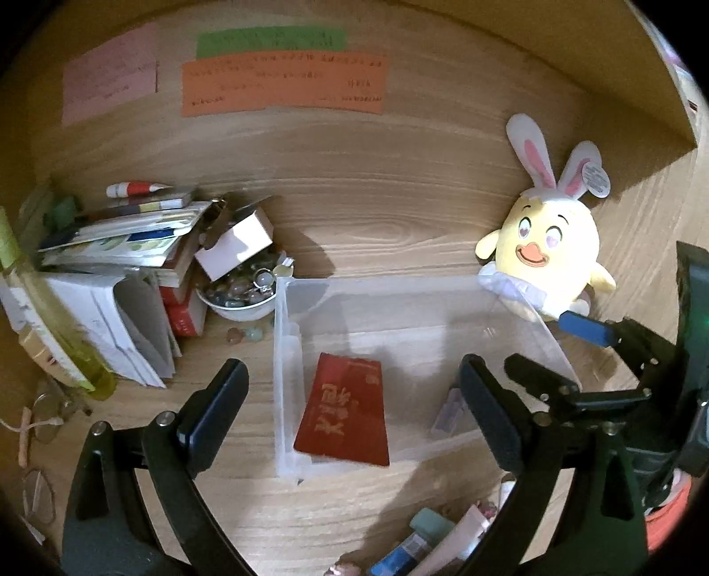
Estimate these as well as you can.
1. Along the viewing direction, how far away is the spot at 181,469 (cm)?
4.7 cm
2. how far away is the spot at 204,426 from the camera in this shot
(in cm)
6.7 cm
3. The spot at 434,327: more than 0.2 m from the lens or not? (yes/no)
yes
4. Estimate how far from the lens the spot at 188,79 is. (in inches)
6.7 in
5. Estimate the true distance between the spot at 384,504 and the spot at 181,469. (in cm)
18.6 cm
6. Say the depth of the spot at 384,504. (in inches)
6.5 in
